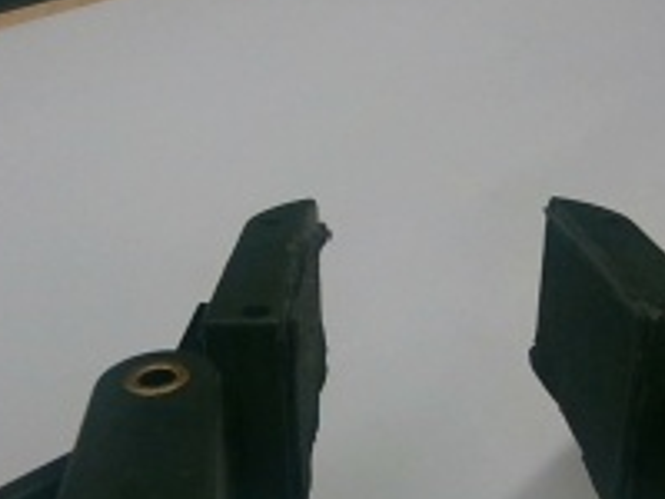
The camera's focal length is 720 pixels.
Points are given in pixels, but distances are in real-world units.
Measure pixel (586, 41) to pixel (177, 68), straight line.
9.3 in

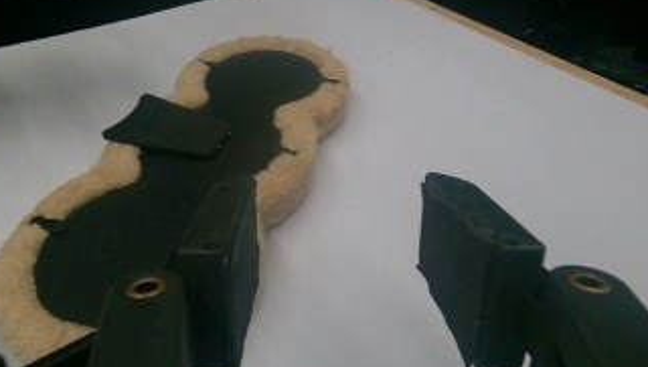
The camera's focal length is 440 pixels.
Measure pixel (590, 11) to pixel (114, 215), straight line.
72.3 in

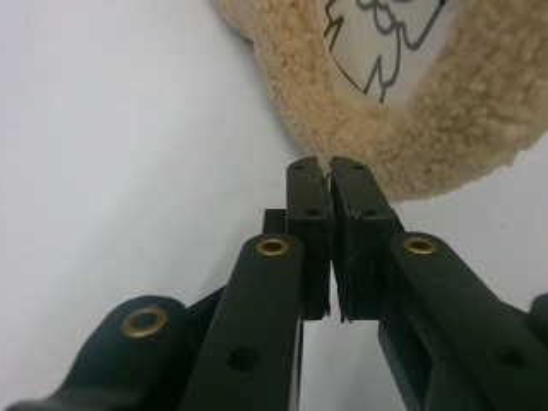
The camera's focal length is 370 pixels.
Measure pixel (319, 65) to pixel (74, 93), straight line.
4.6 in

